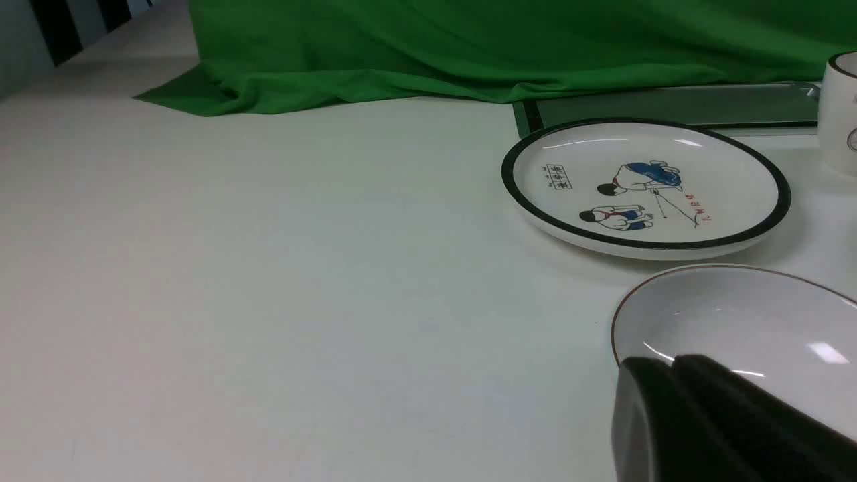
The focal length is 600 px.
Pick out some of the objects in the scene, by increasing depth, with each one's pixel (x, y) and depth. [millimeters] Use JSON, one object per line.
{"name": "white plate", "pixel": [795, 338], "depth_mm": 317}
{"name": "white plate", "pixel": [630, 188], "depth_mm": 440}
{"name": "dark green tray", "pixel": [785, 107], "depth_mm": 559}
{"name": "green cloth", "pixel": [257, 56], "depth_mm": 616}

